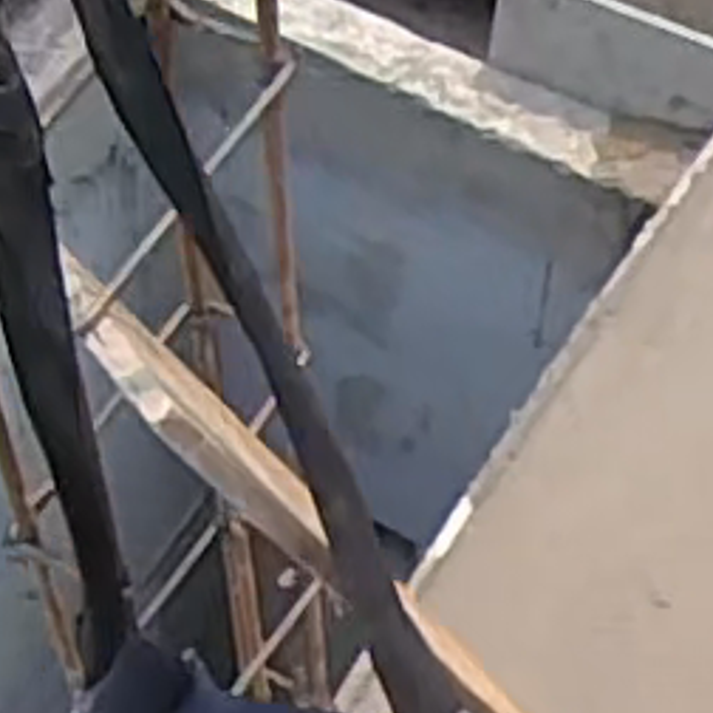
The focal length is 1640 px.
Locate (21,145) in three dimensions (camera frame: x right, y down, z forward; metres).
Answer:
(-0.090, -0.056, 0.437)

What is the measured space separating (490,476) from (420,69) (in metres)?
0.615

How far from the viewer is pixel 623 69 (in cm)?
186.0

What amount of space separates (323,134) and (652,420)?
598 millimetres

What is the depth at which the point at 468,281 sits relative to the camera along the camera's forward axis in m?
2.328

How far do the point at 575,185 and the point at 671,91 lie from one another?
0.494ft

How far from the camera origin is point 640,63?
1.850 m

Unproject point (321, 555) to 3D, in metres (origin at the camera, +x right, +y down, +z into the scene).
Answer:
(-0.012, 0.069, 0.572)

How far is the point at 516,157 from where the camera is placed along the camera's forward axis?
185.8 cm

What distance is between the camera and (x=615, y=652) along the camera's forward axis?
4.708 feet

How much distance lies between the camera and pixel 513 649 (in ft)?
4.670

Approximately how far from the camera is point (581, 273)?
77.89 inches

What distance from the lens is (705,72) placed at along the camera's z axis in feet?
6.035

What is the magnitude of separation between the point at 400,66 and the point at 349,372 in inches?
23.43

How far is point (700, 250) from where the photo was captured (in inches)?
66.03

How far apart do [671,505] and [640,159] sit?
525 millimetres

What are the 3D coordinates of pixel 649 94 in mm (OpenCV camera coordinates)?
(334, -299, 1875)
